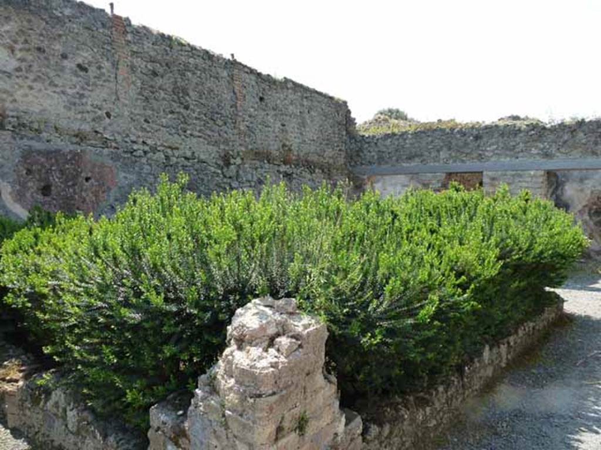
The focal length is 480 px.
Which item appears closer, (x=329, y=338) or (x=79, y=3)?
(x=329, y=338)

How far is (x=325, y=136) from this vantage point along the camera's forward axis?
13141 mm

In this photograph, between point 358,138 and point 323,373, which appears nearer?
point 323,373

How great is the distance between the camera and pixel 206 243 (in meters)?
3.30

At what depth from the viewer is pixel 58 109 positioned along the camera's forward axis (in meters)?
7.60

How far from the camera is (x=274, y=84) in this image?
37.6 feet

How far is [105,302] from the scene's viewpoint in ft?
9.96

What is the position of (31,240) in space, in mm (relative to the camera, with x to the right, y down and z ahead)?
(-2423, 140, 4336)

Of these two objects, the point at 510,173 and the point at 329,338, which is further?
the point at 510,173

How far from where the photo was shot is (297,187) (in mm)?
12359

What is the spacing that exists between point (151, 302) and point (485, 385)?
10.5 feet

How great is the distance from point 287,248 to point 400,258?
0.79 metres

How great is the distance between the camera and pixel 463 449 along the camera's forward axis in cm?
348

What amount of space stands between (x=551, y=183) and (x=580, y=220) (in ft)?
3.39

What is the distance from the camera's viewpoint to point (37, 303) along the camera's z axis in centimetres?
372

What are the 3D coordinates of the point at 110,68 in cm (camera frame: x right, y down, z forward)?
(-325, -267, 822)

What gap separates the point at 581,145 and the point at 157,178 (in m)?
9.16

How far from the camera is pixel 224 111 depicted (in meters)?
10.2

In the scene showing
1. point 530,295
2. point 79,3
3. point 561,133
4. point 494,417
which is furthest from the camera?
point 561,133

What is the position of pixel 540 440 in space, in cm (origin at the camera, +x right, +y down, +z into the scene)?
(179, 161, 359)

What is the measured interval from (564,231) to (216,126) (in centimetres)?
687

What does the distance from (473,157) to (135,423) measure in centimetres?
1076

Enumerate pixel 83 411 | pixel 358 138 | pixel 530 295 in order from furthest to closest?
pixel 358 138 > pixel 530 295 > pixel 83 411
